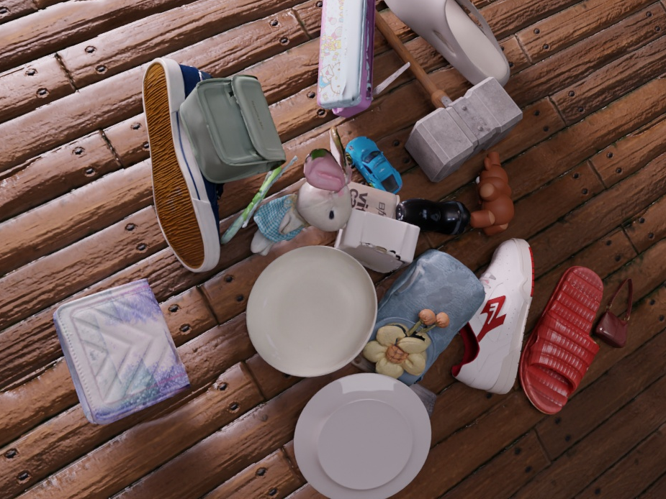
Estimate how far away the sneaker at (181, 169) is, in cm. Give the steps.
Opposite edges: (170, 59), (194, 272)
Actual span across the view ≈ 29.4 cm
Span in pixels = √((194 - 170)² + (272 - 59)²) = 214 px
Focal length ≈ 660 px
Distance from the camera = focal length · actual span / span in pixels = 660 · 29.4 / 214 = 90.7 cm
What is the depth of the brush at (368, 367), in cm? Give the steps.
Opposite edges: (357, 355), (434, 406)
Actual span across the view ≈ 13.3 cm
Span in pixels = √((434 - 357)² + (406 - 355)²) = 92 px
Distance from the camera = focal length · actual span / span in pixels = 660 · 13.3 / 92 = 95.4 cm
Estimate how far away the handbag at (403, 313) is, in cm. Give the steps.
Opposite edges: (464, 265), (376, 372)
Actual span across the view ≈ 19.3 cm
Span in pixels = √((464 - 376)² + (372 - 265)²) = 139 px
Distance from the camera = focal length · actual span / span in pixels = 660 · 19.3 / 139 = 91.6 cm
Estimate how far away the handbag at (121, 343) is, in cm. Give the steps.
Opposite edges: (94, 293), (141, 410)
Actual span across the view ≈ 16.0 cm
Span in pixels = √((141 - 94)² + (410 - 293)²) = 126 px
Distance from the camera = focal length · actual span / span in pixels = 660 · 16.0 / 126 = 83.8 cm
